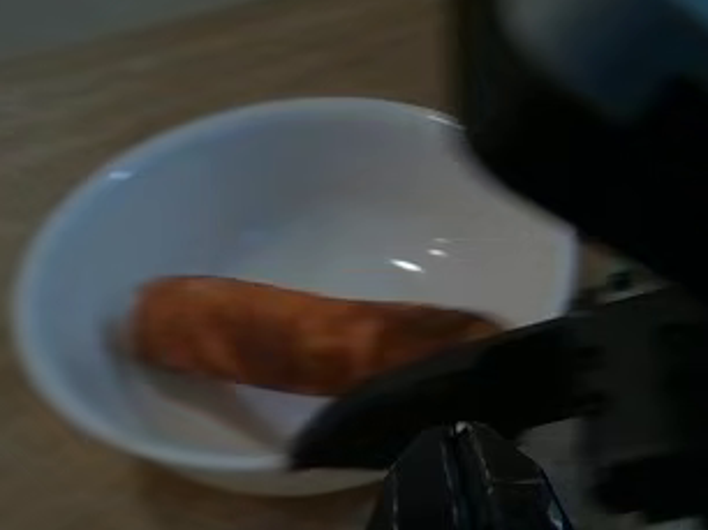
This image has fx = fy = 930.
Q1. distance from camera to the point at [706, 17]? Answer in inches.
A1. 3.1 inches.

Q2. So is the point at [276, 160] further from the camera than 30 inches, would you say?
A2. No.

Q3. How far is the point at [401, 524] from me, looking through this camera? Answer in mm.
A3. 83 millimetres.

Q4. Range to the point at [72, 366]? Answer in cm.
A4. 25.1 centimetres.

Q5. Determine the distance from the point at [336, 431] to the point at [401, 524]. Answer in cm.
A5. 10.9 centimetres.

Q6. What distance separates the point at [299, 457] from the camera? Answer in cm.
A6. 19.5 centimetres.

